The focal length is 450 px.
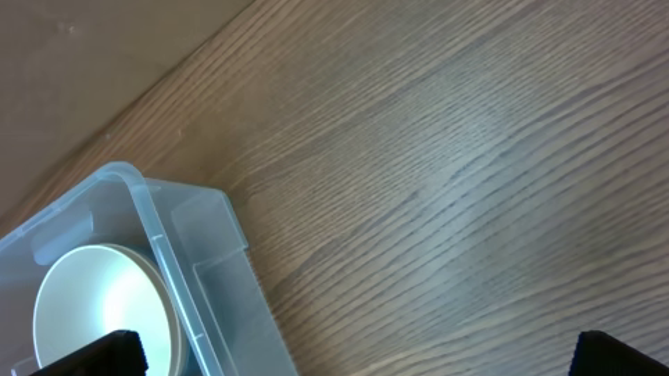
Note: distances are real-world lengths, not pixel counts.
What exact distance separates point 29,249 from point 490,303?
0.421 metres

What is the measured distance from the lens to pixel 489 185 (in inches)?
14.85

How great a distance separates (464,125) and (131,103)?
37.7 centimetres

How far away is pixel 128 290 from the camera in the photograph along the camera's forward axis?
17.02 inches

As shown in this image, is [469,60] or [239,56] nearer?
[469,60]

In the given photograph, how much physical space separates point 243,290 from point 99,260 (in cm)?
13.6

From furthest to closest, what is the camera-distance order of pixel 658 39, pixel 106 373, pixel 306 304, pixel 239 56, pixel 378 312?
1. pixel 239 56
2. pixel 306 304
3. pixel 378 312
4. pixel 658 39
5. pixel 106 373

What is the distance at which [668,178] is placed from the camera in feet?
1.072

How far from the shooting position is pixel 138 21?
415mm

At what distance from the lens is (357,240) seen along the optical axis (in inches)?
16.66

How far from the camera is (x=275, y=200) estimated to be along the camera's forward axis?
457 millimetres

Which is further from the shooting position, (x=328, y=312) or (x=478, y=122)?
(x=328, y=312)

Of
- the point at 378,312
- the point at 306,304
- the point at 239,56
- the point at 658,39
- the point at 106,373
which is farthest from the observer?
the point at 239,56

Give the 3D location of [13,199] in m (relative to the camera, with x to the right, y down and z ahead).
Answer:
(-0.415, 0.015, 0.593)

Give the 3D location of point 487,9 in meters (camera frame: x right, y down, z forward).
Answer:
(0.131, -0.152, 0.378)

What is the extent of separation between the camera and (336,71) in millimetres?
432

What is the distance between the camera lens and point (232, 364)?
352 mm

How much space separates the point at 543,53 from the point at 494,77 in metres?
0.041

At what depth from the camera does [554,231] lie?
0.357 meters

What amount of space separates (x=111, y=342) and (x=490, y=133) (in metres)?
0.347

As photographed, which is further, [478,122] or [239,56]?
[239,56]

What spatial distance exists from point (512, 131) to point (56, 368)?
0.362 meters

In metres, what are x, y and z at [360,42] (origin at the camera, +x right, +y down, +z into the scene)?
(0.025, -0.136, 0.422)
